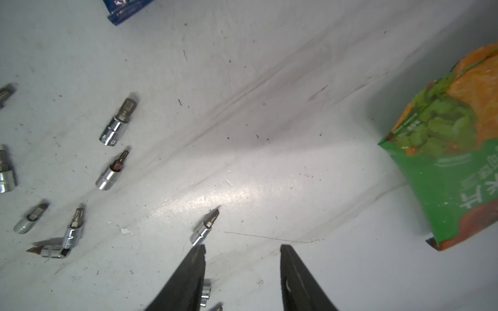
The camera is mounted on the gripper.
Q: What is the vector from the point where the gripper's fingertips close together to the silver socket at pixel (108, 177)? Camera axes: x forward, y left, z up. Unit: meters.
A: [0.046, 0.110, 0.034]
